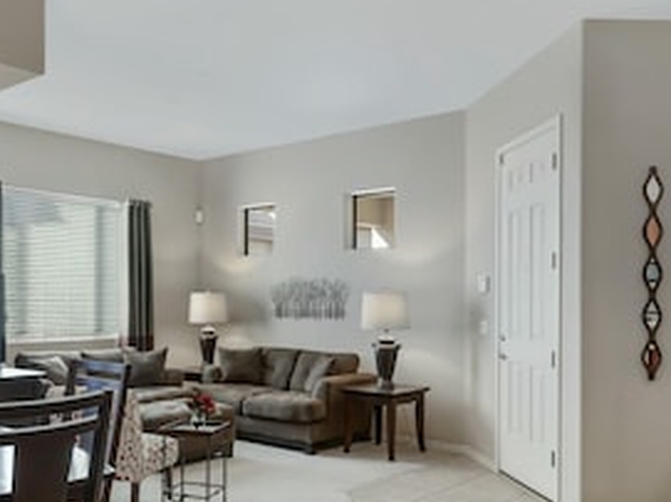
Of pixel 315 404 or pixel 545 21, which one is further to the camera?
pixel 315 404

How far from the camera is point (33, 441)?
6.00 feet

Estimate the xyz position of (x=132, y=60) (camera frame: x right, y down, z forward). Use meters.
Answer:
(-1.32, -1.22, 4.79)

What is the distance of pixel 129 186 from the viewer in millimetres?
7447

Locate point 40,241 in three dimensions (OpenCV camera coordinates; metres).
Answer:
(-2.71, -0.09, 6.63)

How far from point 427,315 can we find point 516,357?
137 cm

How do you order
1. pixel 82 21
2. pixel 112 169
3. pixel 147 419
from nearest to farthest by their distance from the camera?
pixel 82 21 → pixel 147 419 → pixel 112 169

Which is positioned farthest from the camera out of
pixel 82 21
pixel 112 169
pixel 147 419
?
pixel 112 169

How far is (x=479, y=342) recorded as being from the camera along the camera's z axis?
6.10m

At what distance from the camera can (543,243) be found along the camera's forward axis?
492 centimetres

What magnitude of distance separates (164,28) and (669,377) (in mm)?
3424

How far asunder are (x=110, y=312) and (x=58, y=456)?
5532 mm

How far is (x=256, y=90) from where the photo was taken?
5.64m

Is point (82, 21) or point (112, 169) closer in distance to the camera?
point (82, 21)

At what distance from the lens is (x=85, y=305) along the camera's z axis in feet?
23.0

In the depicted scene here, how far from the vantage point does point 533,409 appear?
16.5 feet

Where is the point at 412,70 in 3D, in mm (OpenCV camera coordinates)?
(487, -1213, 5315)

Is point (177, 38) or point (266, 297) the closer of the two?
point (177, 38)

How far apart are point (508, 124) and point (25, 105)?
3.65 metres

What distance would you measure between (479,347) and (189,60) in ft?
10.3

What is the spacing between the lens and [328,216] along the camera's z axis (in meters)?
7.28

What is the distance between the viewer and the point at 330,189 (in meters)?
7.29

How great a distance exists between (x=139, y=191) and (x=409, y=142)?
9.03ft
